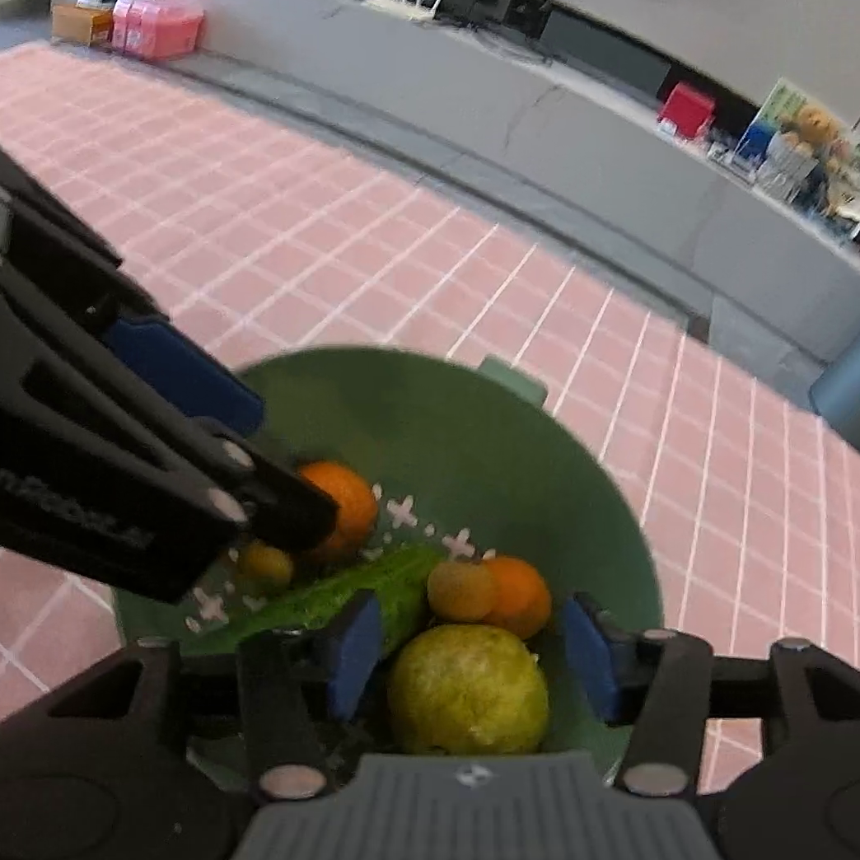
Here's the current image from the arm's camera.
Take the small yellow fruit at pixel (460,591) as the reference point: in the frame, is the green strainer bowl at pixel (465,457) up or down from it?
up
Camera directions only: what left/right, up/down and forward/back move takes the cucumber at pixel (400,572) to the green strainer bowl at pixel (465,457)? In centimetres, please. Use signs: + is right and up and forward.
(2.3, 4.4, 4.8)
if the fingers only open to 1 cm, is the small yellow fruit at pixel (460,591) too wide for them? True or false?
True.
